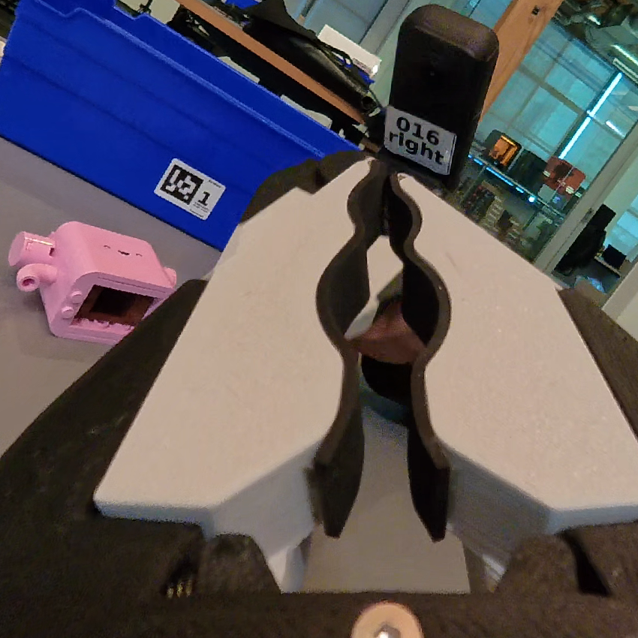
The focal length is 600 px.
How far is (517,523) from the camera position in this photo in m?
0.069

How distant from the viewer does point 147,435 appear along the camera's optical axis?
7.8 cm

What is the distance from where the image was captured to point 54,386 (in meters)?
0.254

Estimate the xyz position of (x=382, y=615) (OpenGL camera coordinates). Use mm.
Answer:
(6, -25, -56)

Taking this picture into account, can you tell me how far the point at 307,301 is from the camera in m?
0.094

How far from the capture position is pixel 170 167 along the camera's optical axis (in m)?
0.424

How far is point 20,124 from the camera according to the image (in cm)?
40.8

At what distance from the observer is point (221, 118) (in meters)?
0.404

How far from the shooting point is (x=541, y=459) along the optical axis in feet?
0.228

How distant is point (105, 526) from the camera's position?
7.0 cm

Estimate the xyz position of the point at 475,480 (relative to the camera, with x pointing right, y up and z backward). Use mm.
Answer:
(18, -18, -71)
